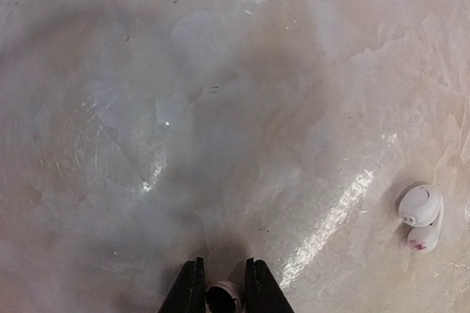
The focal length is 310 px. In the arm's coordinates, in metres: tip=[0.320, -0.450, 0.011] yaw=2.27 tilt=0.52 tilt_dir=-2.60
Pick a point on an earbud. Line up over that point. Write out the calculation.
Earbud: at (422, 205)
Spot straight below the gripper: (223, 269)
Offset right in the picture ≈ 0.072 m
Offset up in the picture ≈ 0.018 m
Picture right, in the arm's axes = (cos(yaw), sin(yaw)) = (cos(2.27), sin(2.27)) = (-0.644, 0.765)
Picture up, in the arm's axes = (-sin(yaw), cos(yaw)) = (-0.765, -0.644)
Move = offset right · picture right + offset up · picture up = 0.072 · (-0.644, 0.765) + 0.018 · (-0.765, -0.644) = (-0.060, 0.043) m
Goal = tip + move = (0.320, -0.450) + (-0.060, 0.043) = (0.260, -0.407) m
Distance to move = √((-0.060)² + 0.043²) = 0.074 m
Already lined up (within 0.02 m)? 0.074 ≥ 0.02, so no
